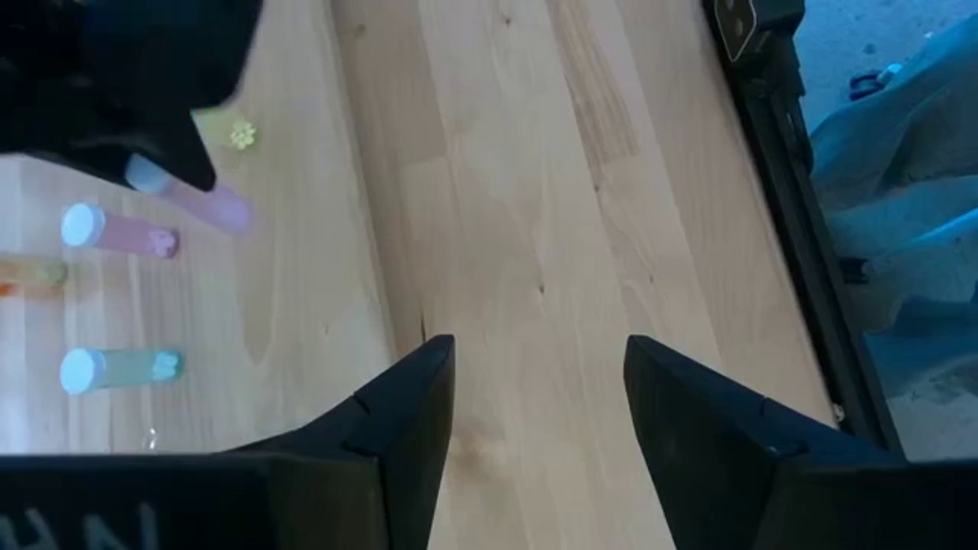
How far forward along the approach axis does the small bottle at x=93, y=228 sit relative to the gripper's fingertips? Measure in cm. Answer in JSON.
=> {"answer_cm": 19.4}
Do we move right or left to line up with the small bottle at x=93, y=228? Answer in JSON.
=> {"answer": "left"}
